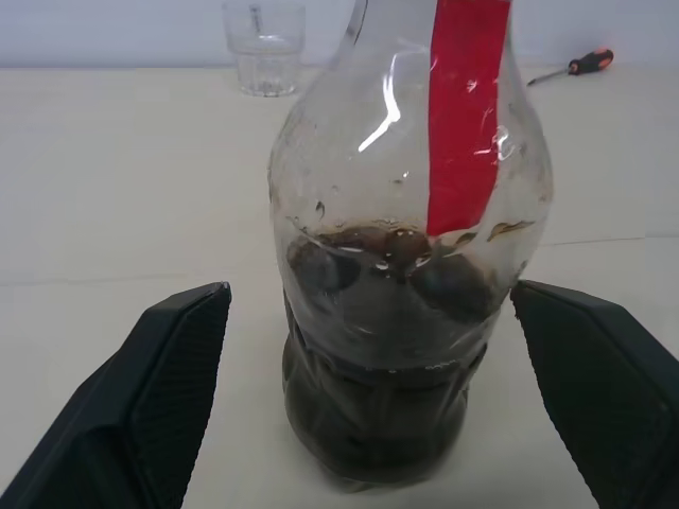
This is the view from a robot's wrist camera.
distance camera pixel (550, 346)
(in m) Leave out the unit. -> 0.086
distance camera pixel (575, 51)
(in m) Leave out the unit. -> 0.547
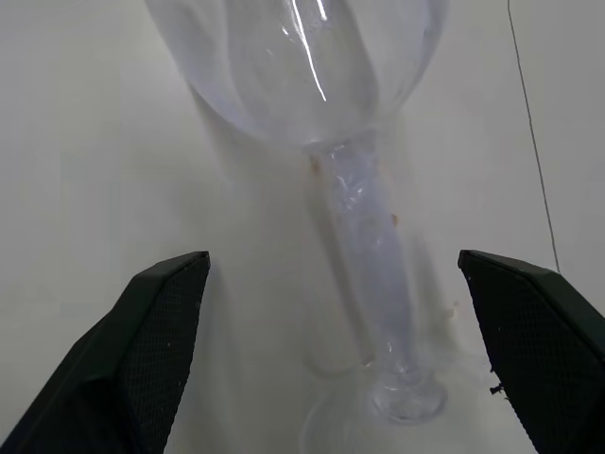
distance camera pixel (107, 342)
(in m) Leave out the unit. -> 0.060
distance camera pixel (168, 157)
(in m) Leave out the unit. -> 0.115
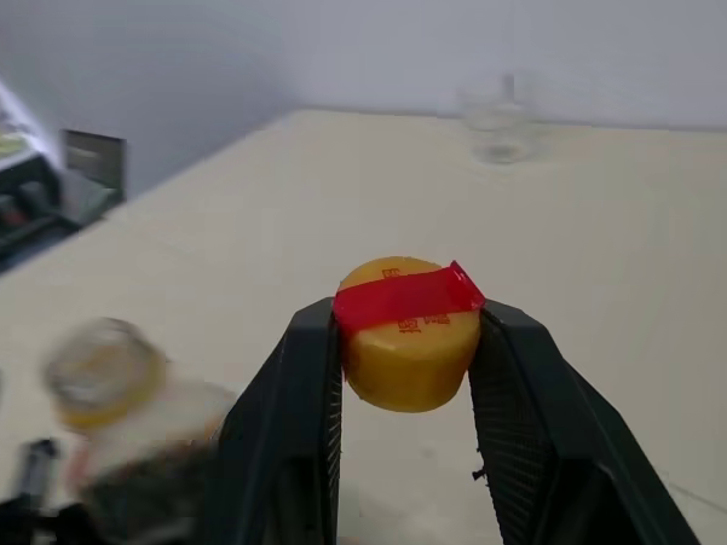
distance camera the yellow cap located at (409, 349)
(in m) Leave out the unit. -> 0.079
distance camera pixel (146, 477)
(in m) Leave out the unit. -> 0.130
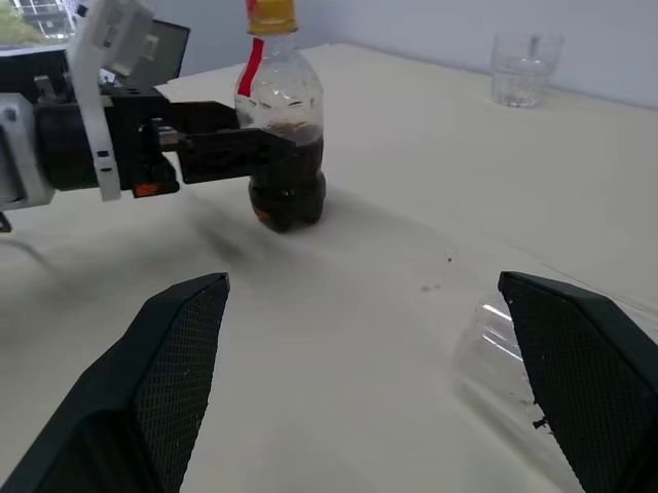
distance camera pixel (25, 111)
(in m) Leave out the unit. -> 0.212
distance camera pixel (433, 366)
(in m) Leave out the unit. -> 0.216
